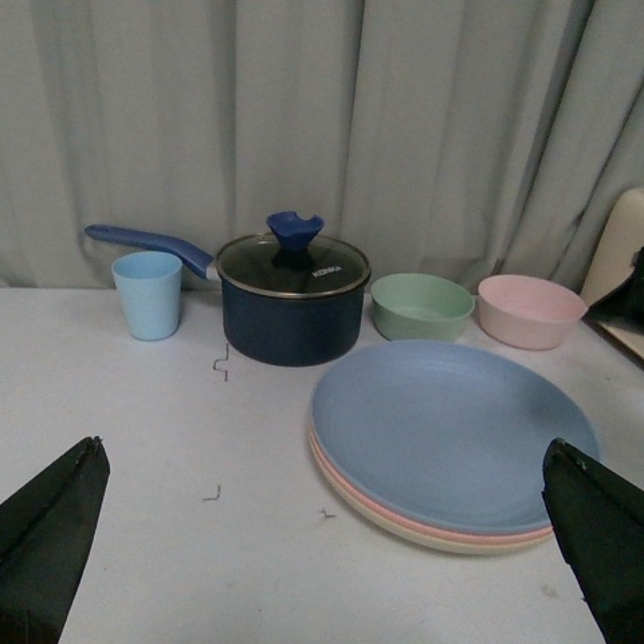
Looking at this photo, what's the depth of the cream appliance? (Unit: millimetres)
381 mm
Find: distance between gripper tips and the blue plate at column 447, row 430. (Unit: millimetres)
408 mm
